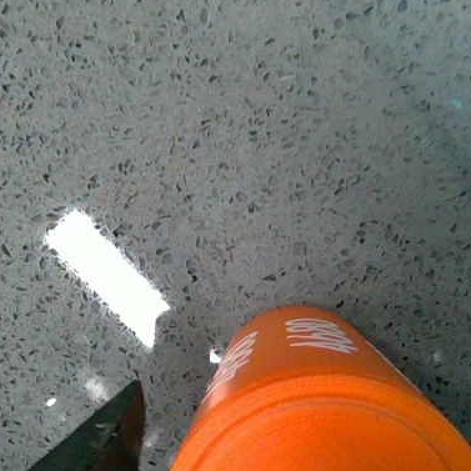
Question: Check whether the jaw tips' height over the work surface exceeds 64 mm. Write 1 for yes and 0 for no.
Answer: 0.

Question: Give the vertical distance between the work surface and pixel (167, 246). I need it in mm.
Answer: 0

